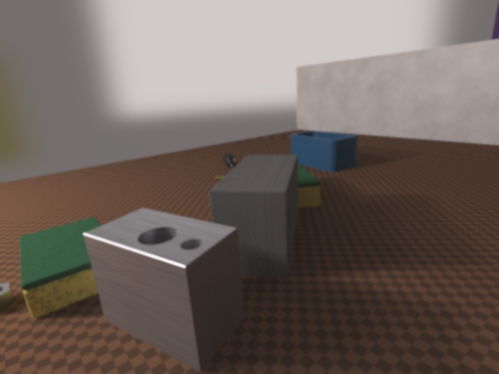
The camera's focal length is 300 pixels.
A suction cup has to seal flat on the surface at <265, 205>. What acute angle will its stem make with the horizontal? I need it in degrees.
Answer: 0 deg.
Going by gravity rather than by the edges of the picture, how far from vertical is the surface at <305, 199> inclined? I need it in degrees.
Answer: 0 deg.
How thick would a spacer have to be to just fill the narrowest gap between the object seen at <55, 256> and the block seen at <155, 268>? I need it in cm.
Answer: 2.6 cm.
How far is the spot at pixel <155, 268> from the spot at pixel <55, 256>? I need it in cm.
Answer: 14.9 cm.
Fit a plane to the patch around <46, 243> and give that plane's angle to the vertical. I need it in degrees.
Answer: 90 deg.
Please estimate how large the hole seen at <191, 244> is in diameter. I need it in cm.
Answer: 1.4 cm.
